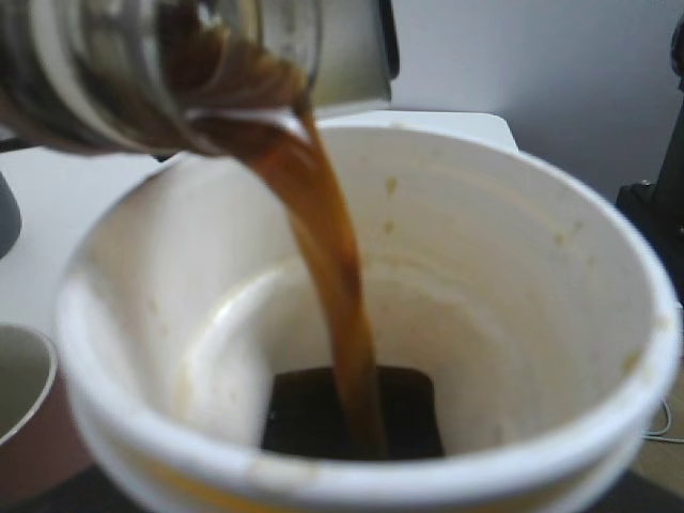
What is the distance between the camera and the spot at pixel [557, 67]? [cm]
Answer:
I'd estimate 62.5 cm.
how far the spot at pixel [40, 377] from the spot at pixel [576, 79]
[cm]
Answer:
Best guess: 62.8 cm.
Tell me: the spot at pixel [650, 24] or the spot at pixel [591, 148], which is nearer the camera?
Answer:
The spot at pixel [650, 24] sits closer.
